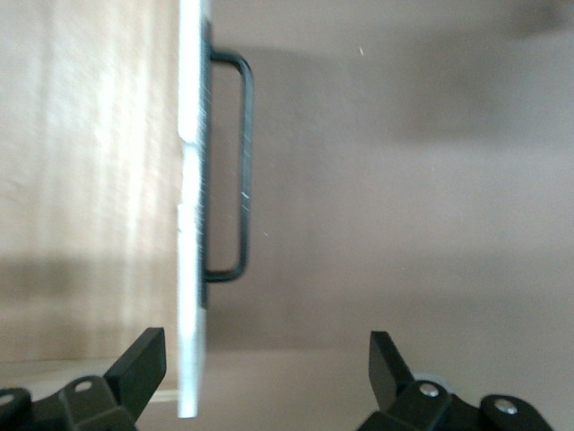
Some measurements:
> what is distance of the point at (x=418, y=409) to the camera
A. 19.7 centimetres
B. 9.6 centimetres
B. 9.6 centimetres
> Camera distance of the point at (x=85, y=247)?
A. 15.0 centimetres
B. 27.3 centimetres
B. 27.3 centimetres
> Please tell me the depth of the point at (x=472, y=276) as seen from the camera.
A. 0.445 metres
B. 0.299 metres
A. 0.445 metres
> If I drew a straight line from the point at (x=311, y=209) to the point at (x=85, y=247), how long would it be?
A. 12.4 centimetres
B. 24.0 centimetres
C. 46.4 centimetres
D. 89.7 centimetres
B. 24.0 centimetres
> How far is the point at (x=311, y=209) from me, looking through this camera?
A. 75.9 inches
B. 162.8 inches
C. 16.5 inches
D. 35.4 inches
C. 16.5 inches
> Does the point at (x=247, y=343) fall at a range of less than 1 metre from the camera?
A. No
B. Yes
B. Yes
